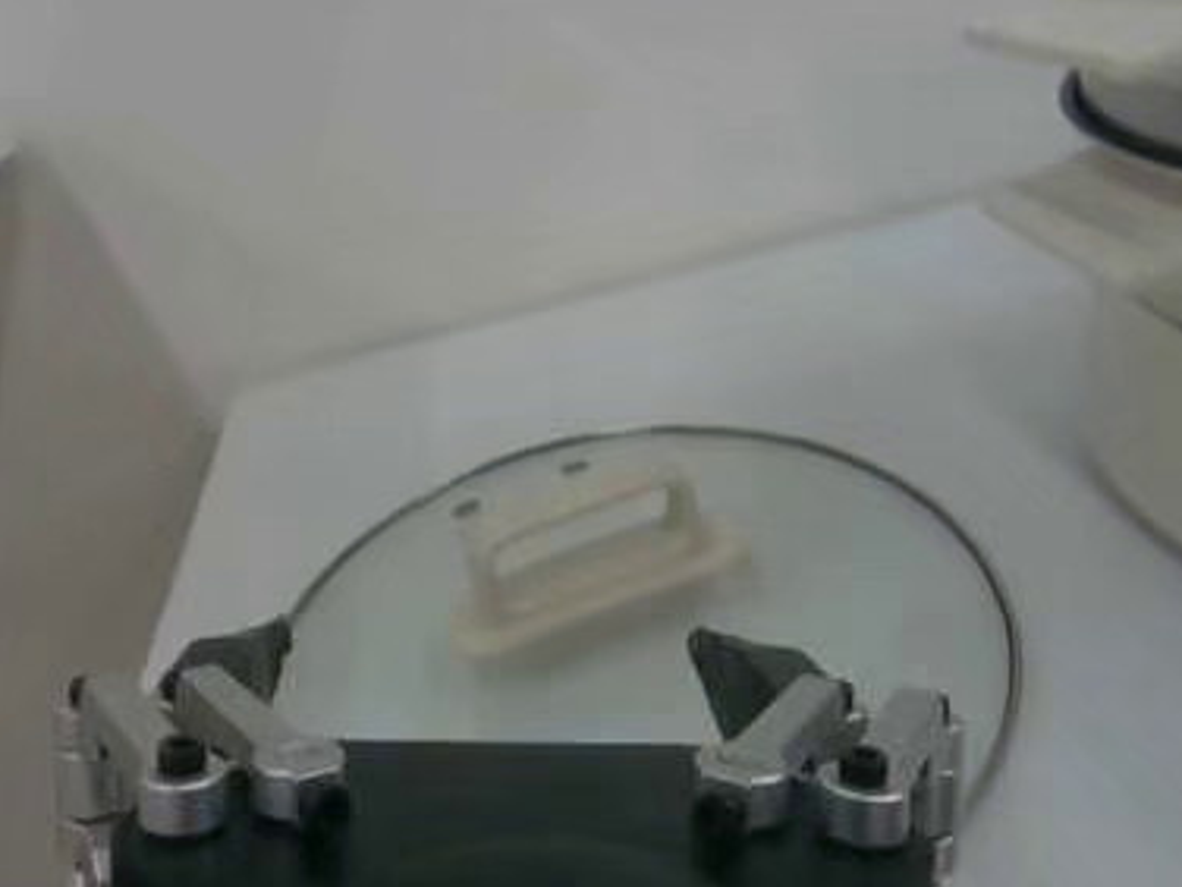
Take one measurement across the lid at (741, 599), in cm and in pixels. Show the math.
Actual size ≈ 27.7 cm
Opposite edges: (329, 566), (1009, 621)
Size in the image = sqrt((1009 - 329)^2 + (621 - 566)^2) = 682 px
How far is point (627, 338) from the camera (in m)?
0.608
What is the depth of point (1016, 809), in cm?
29.7
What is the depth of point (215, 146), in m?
0.623
